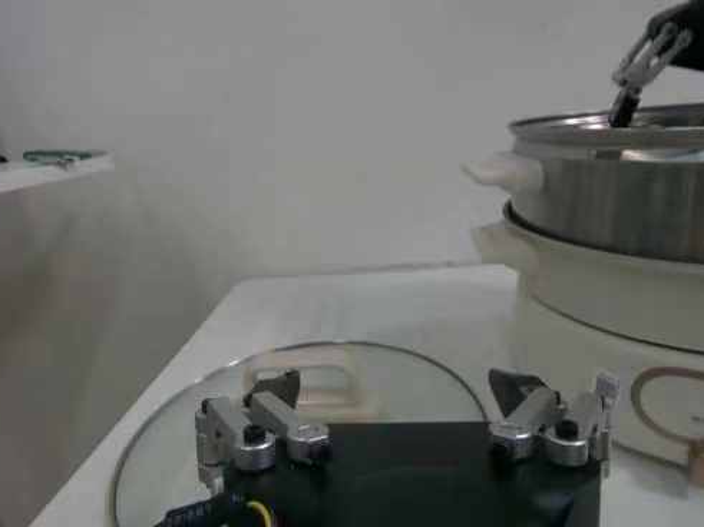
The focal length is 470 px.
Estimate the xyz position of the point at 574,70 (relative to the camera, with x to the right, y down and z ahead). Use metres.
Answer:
(0.298, -0.258, 0.617)

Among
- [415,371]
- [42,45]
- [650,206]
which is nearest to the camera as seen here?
[650,206]

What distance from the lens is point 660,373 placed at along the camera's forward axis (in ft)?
0.902

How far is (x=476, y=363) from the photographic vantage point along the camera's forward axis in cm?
45.6

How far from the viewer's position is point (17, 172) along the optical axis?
0.464 meters

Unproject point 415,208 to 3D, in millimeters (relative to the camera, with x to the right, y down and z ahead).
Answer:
(94, -82, 698)

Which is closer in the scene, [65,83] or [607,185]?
[607,185]

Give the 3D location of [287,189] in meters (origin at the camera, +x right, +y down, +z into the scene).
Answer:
(-0.095, -0.109, 0.706)

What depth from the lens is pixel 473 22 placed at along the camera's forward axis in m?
0.610

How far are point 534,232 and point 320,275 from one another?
44.5 cm

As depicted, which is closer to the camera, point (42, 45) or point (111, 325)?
point (42, 45)

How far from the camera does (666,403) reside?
27.6 cm

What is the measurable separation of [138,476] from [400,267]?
0.468 meters

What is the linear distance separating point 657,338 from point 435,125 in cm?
45.7

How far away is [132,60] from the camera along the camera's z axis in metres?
0.664

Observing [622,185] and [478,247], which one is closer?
[622,185]

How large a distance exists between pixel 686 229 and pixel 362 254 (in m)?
0.512

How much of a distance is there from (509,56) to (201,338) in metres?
0.536

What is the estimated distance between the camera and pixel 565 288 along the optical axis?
1.034 ft

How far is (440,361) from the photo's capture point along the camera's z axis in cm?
46.2

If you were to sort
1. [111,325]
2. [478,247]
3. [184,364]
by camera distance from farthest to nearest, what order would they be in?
[111,325]
[184,364]
[478,247]

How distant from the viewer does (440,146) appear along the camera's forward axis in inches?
26.23

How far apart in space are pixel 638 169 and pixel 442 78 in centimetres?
43.6
